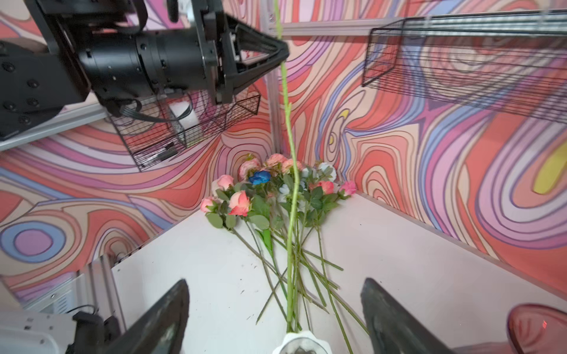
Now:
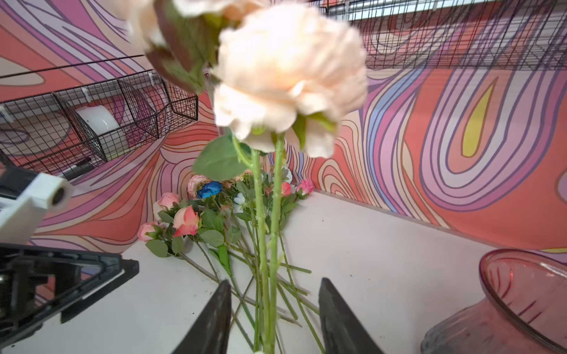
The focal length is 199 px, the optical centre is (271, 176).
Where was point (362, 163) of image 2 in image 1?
[412, 176]
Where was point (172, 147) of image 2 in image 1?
[230, 133]
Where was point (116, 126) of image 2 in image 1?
[197, 121]
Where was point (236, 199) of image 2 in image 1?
[281, 189]
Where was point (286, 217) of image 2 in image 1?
[325, 215]
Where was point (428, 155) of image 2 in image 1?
[490, 183]
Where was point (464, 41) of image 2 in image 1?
[565, 69]
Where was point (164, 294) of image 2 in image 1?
[219, 259]
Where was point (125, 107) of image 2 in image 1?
[199, 99]
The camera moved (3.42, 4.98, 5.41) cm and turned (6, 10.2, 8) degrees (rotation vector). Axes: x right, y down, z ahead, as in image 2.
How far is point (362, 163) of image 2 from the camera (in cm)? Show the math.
Same point in image 1: (412, 176)
Lens distortion: small
Without the rotation = (412, 176) rotated by (-6, -10.2, -8) degrees = (365, 180)
Shift in y = 180 − 163 = 17 px
Pixels from centre = 180 − 176 = 4 px
Depth = (focal length × move down − pixels from centre × move ahead) / shift = (199 × 4.98 − 4 × 5.41) / 17 = (991.02 − 21.64) / 17 = 969.38 / 17 = 57.0 cm
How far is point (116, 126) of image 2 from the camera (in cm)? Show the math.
Same point in image 1: (197, 121)
Lens distortion: small
Without the rotation = (197, 121) rotated by (-6, -10.2, -8) degrees = (149, 153)
Shift in x = 149 − 116 = 33 px
Pixels from centre = 149 − 271 = -122 px
Depth = (focal length × move right − pixels from centre × move ahead) / shift = (199 × 3.42 − (-122) × 5.41) / 33 = (680.58 − (-660.02)) / 33 = 1340.6 / 33 = 40.6 cm
